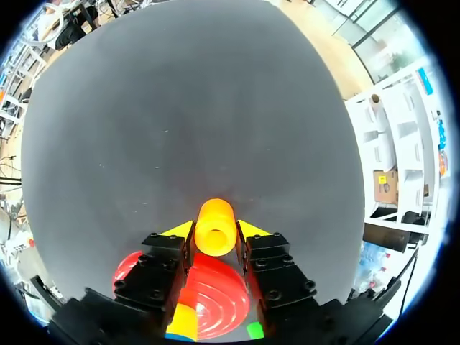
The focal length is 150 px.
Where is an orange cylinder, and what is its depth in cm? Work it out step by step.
Pixel: (215, 215)
Edges: (195, 227), (236, 227)
Size in pixels = 236 - 195 = 41 px
Real size ≈ 2.7 cm
Depth = focal length * real size / size in pixels = 150 * 2.7 / 41 = 9.9 cm
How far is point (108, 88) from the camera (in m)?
0.136
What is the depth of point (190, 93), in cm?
14.7
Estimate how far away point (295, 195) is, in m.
0.155
